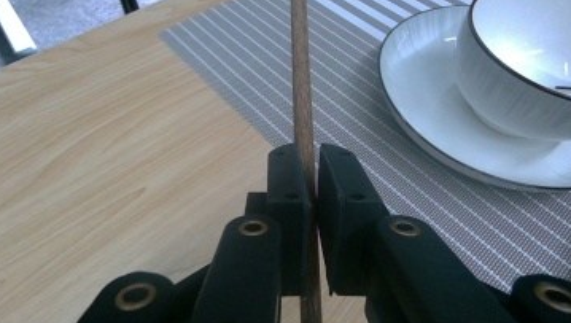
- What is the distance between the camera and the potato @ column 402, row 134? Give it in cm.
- Not in the image.
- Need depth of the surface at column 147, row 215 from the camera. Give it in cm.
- 21.6 cm.
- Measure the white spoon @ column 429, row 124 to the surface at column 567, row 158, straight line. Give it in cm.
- Not in the image.
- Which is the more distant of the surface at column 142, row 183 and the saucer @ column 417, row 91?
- The saucer @ column 417, row 91.
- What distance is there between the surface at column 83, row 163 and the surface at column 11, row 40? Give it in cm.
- 134.3 cm.
